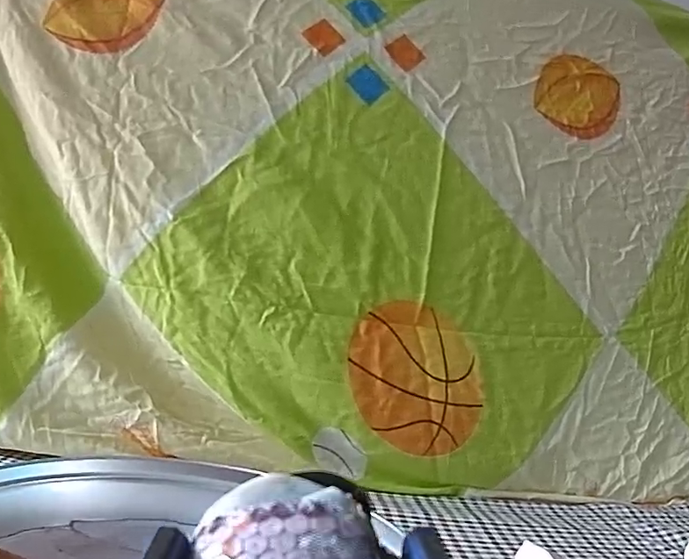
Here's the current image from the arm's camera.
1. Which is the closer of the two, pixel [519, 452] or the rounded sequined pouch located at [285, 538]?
the rounded sequined pouch located at [285, 538]
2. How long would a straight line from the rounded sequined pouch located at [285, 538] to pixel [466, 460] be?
~49.7 cm
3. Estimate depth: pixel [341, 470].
~54.8 cm
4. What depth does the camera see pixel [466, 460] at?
~54.9 cm
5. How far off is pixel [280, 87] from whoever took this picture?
~53.6 cm
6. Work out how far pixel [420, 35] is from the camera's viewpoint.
~57.3 cm
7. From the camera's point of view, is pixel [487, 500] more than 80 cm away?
no
